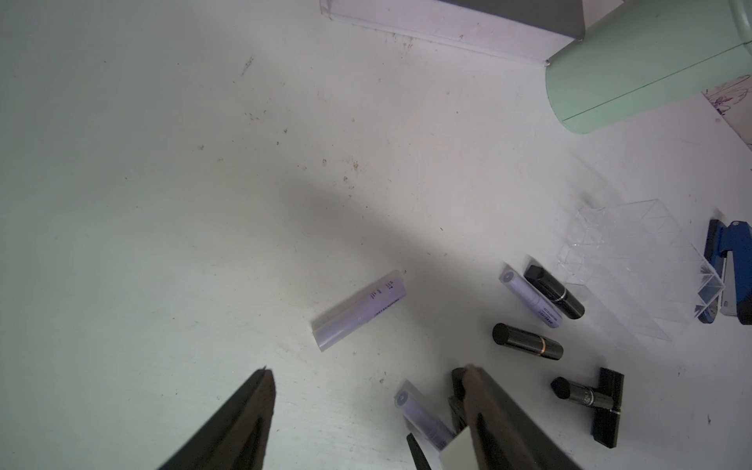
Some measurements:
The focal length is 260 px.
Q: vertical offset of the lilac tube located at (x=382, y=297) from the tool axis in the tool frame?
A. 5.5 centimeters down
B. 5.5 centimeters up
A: A
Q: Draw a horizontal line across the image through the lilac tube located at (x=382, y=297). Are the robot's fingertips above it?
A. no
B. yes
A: A
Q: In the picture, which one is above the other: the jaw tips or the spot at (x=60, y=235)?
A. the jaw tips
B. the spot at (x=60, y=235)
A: B
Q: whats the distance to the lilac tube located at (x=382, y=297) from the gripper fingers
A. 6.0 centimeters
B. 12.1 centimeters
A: B
